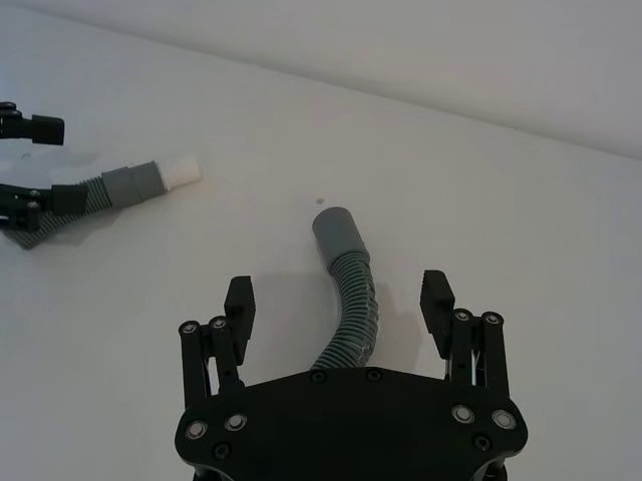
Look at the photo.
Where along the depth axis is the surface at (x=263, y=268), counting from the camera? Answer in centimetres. 24.8 centimetres
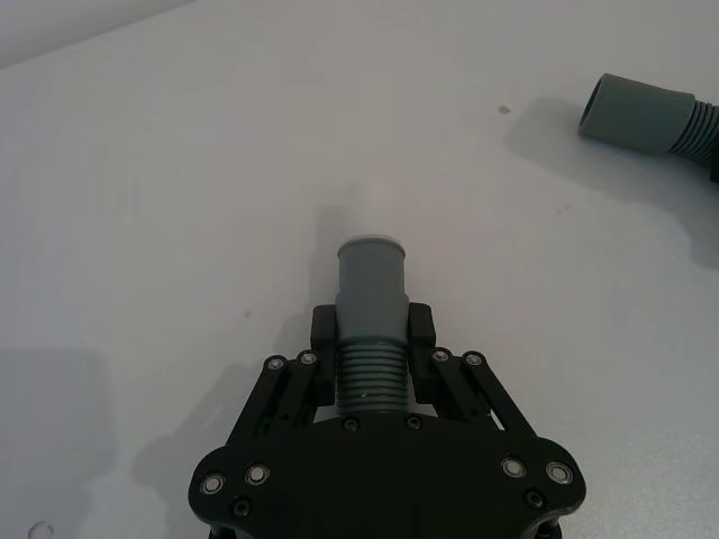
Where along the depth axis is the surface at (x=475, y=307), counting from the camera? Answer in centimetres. 15.8 centimetres
